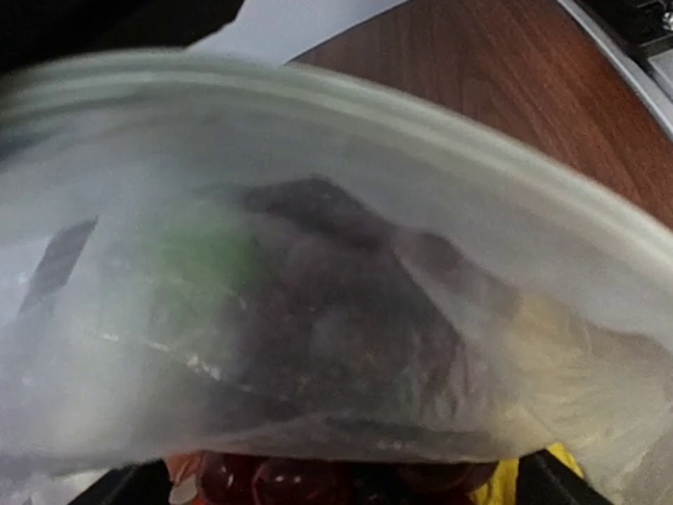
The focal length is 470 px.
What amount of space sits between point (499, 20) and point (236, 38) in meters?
0.33

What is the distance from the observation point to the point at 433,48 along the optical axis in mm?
361

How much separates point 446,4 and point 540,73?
0.17m

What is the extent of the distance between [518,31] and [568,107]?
0.351ft

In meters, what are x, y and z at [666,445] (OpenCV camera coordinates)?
(0.117, 0.070, 0.131)

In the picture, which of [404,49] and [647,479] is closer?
[647,479]

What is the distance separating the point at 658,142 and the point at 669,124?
0.049 feet

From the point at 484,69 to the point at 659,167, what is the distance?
15.6 centimetres

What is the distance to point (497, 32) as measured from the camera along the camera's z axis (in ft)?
1.07

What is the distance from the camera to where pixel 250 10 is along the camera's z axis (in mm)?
502

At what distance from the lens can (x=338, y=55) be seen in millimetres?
445

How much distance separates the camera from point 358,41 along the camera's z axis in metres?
0.44

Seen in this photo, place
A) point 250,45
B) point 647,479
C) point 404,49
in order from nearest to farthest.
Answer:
point 647,479, point 404,49, point 250,45

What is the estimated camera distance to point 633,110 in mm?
217

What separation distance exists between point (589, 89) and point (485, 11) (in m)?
0.16

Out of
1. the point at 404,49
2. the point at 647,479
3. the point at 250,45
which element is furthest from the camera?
the point at 250,45

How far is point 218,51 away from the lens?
0.54 meters

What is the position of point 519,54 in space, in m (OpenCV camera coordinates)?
(0.130, -0.140, 0.298)

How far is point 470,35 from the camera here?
34.4 centimetres

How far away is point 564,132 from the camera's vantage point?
238 mm

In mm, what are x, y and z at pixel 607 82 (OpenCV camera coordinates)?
(163, -101, 238)

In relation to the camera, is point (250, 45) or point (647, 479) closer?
point (647, 479)

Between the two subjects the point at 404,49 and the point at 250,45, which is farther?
the point at 250,45
